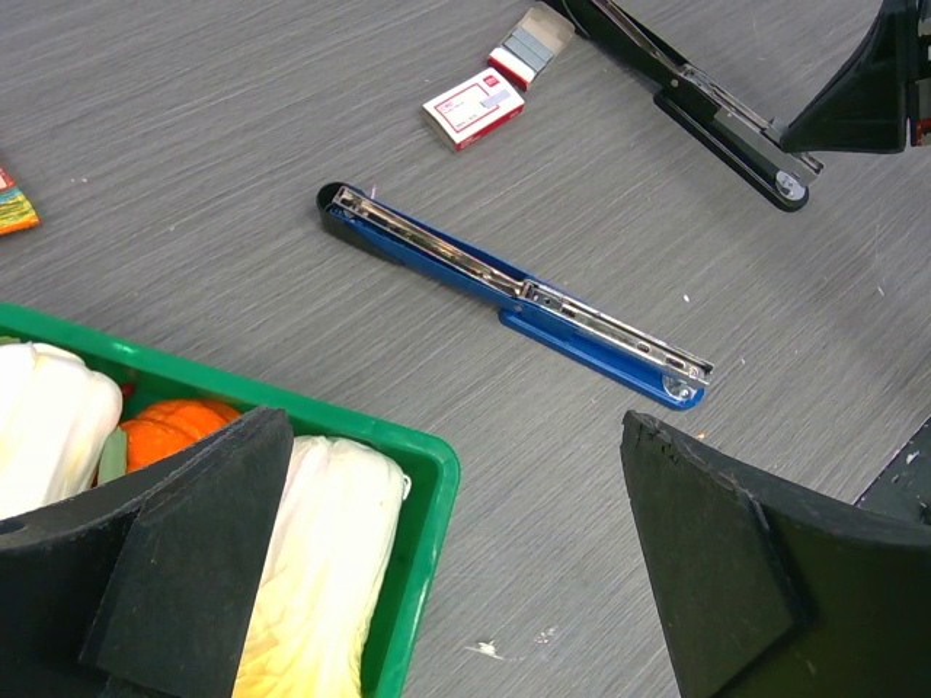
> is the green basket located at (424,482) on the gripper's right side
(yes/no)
No
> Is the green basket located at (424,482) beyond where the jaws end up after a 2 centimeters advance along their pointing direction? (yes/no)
Yes
